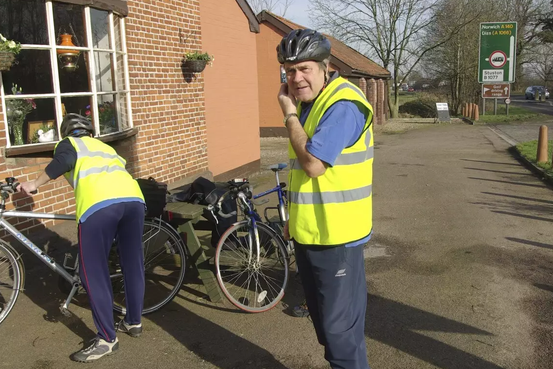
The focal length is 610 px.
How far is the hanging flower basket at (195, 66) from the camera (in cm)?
932.8
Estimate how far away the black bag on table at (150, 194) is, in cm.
541.8
